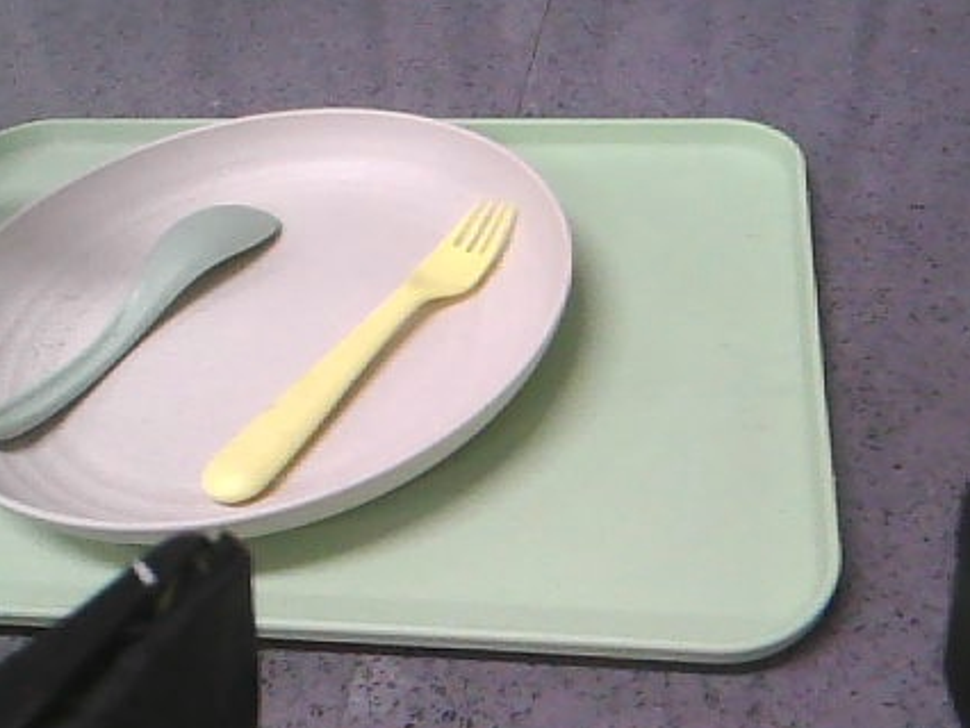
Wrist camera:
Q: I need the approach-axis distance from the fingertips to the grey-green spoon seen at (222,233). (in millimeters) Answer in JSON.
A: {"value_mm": 317}
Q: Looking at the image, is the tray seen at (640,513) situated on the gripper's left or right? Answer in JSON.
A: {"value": "right"}
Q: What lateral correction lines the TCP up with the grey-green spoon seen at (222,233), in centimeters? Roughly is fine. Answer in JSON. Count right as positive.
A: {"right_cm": -14}
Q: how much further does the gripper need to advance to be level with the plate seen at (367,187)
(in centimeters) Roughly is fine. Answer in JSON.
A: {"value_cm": 36}
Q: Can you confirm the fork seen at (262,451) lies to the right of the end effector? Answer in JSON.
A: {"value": false}
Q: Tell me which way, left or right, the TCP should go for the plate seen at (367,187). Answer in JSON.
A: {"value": "left"}
